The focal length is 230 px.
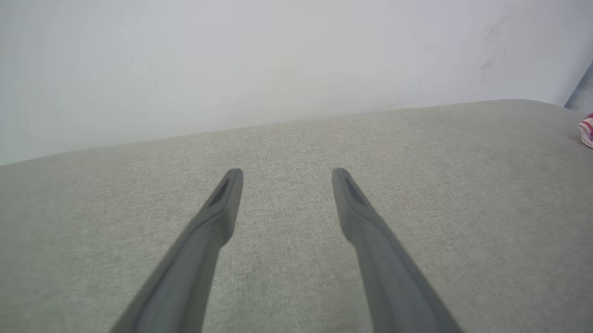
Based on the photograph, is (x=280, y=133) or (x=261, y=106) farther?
(x=261, y=106)

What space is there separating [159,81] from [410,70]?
23.02 inches

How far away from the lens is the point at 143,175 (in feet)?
0.802

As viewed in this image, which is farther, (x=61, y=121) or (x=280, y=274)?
(x=61, y=121)

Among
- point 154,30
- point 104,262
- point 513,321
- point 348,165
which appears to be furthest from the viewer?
point 154,30

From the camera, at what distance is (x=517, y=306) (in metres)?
0.128

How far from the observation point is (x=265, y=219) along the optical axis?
18.7 cm

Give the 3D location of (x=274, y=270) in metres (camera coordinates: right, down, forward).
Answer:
(-0.015, 0.075, 0.151)

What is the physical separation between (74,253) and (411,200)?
27.4 centimetres

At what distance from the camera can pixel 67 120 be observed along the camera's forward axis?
1.482ft

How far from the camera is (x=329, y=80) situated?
53.6cm

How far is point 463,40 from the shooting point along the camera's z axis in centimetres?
56.3

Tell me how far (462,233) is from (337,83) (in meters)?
0.444

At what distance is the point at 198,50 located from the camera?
441mm

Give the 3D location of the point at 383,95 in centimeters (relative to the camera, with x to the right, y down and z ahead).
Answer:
(22.6, -16.3, 59.3)

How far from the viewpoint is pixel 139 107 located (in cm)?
47.2

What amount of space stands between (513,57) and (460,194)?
2.330ft

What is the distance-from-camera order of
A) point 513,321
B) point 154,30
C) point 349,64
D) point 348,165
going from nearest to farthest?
point 513,321, point 348,165, point 154,30, point 349,64

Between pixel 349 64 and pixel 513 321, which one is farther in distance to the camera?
pixel 349 64

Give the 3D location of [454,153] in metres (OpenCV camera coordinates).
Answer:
(0.186, -0.005, 0.264)

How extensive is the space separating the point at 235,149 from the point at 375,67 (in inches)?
16.86

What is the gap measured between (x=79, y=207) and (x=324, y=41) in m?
0.487

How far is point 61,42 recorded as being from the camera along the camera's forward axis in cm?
38.0
